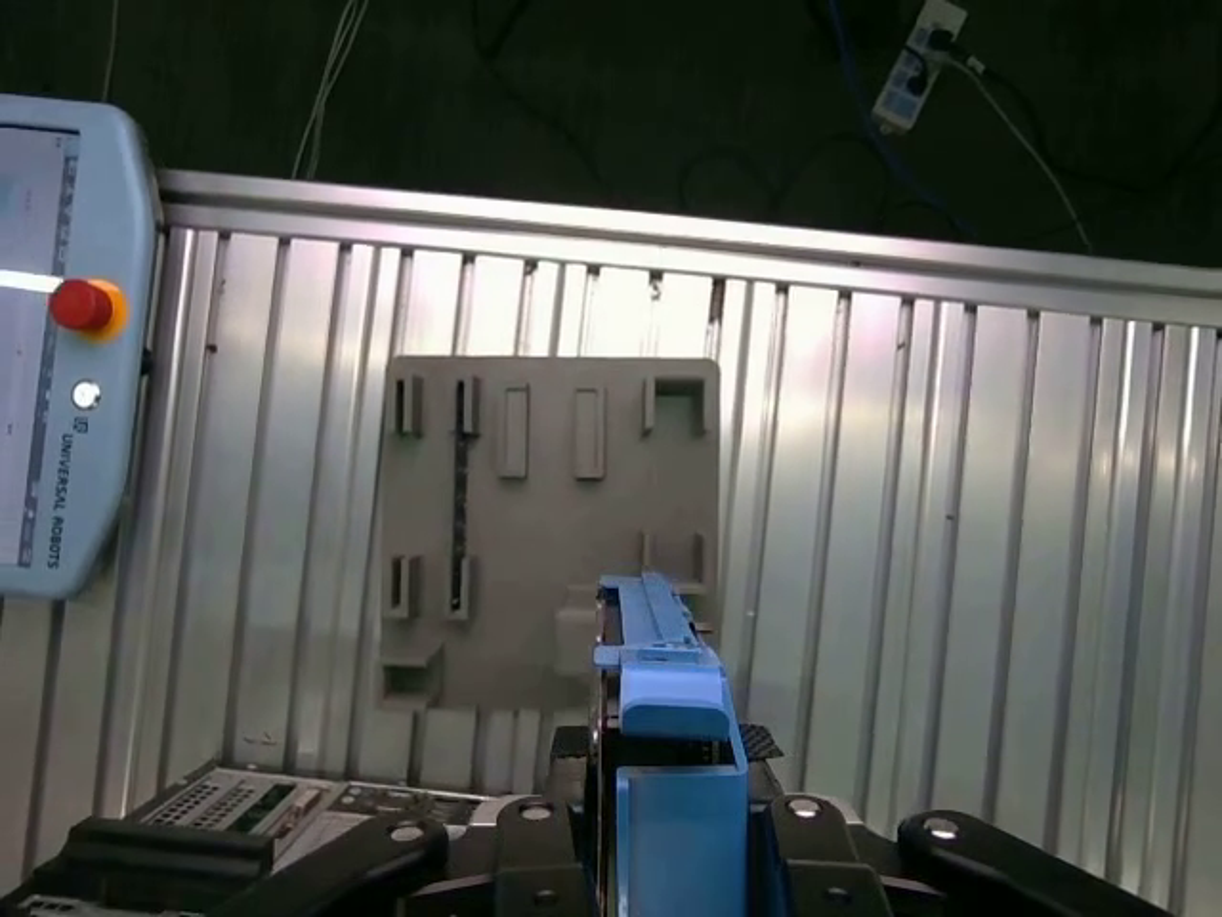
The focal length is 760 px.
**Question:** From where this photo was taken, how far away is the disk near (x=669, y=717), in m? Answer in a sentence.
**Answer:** The disk near (x=669, y=717) is at a depth of 0.125m.

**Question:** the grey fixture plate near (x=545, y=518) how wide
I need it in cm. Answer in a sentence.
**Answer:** In reality, the grey fixture plate near (x=545, y=518) is 20.7cm wide.

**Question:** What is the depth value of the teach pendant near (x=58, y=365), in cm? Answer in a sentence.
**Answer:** From the lens, the teach pendant near (x=58, y=365) is about 44.1cm away.

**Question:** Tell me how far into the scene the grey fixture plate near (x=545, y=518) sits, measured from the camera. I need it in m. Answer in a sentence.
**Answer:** From the viewpoint of this photo, the grey fixture plate near (x=545, y=518) is 0.466m away.

